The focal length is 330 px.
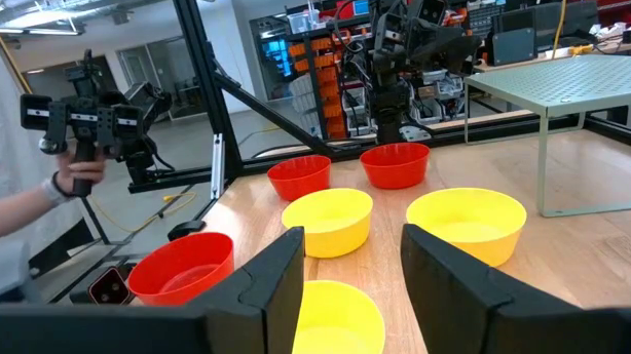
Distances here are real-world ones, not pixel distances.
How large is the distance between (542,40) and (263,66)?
3.517m

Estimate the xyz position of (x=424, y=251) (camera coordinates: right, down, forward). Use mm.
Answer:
(28, 19, 85)

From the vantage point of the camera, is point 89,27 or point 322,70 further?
point 89,27

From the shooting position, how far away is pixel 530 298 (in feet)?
0.196

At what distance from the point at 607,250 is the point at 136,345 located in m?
0.427

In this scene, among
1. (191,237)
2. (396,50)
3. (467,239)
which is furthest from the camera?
(396,50)

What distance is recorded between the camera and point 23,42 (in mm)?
4134

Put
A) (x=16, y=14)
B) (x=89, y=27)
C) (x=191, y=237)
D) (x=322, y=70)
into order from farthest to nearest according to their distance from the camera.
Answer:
(x=89, y=27) → (x=16, y=14) → (x=322, y=70) → (x=191, y=237)

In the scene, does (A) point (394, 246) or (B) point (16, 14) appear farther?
(B) point (16, 14)

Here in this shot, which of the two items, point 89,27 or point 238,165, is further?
point 89,27

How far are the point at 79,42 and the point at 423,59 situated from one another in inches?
215.15

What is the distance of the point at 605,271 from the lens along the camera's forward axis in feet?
0.984

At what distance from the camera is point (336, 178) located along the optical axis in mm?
648

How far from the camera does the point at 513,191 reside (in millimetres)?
468

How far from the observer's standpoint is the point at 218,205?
641 millimetres

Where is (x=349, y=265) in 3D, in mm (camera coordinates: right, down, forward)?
(40, 103, 386)

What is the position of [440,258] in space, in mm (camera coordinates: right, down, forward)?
(30, 19, 79)

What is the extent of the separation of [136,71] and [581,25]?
5012 millimetres

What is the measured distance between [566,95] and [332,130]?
7.861 feet

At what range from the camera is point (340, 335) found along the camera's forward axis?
283mm

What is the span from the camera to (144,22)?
4480mm

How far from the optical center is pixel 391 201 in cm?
51.3

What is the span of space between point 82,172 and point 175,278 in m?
0.245
